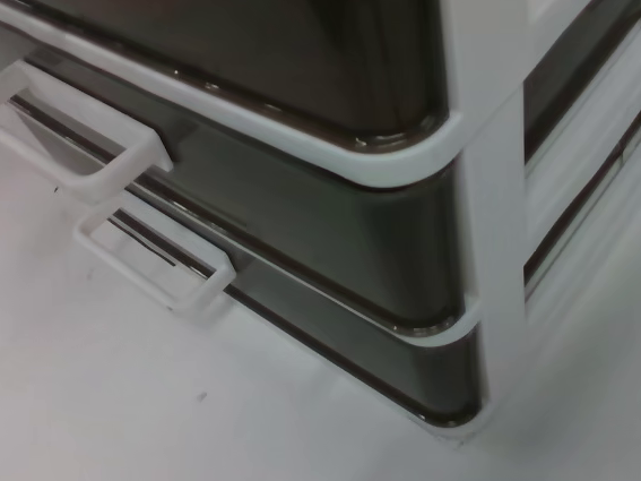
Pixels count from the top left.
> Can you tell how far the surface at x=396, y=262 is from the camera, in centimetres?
20.9 centimetres.
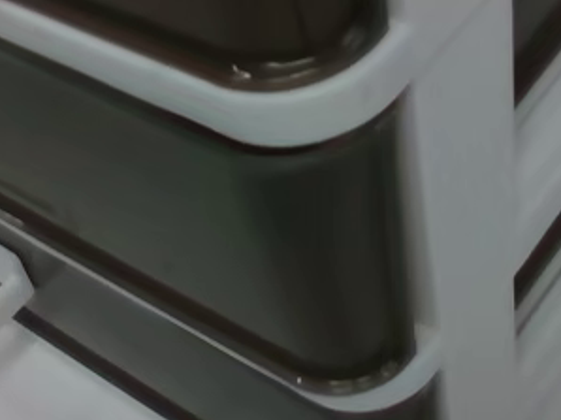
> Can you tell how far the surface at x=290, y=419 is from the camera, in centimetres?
27.9 centimetres.
